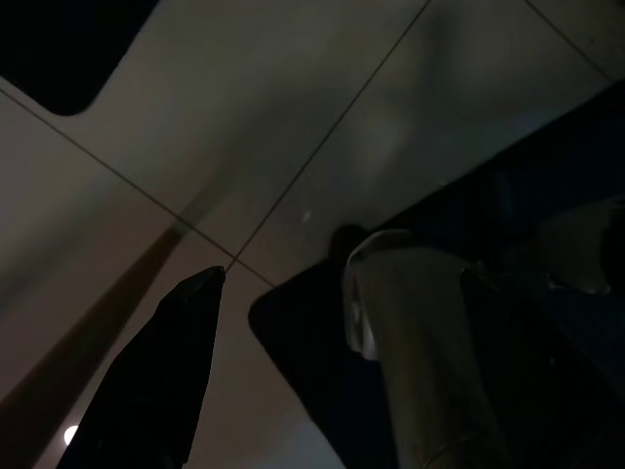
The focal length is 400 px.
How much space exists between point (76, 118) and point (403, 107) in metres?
0.514

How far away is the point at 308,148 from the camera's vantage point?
62.6cm

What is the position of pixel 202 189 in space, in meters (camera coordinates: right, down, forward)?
(-0.181, -0.071, 0.636)

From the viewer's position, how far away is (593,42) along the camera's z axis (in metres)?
0.609

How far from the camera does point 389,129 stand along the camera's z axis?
625 millimetres

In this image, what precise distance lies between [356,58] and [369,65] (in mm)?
23

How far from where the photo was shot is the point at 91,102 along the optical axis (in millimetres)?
614

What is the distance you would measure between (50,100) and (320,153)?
0.427 m

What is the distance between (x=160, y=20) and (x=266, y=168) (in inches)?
10.83

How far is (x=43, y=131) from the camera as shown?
0.633m

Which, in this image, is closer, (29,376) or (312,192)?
(29,376)

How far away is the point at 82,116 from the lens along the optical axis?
0.625 meters

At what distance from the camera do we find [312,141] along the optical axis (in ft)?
2.050

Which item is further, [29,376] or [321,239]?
[321,239]

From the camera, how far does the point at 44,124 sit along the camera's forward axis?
62.8cm

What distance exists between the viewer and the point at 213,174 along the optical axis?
63.2 centimetres

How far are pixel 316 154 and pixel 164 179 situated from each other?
248 millimetres

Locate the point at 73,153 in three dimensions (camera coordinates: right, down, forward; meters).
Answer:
(-0.389, -0.128, 0.635)

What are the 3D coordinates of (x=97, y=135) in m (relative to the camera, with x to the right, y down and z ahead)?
(-0.349, -0.156, 0.631)

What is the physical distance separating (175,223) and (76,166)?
184 mm
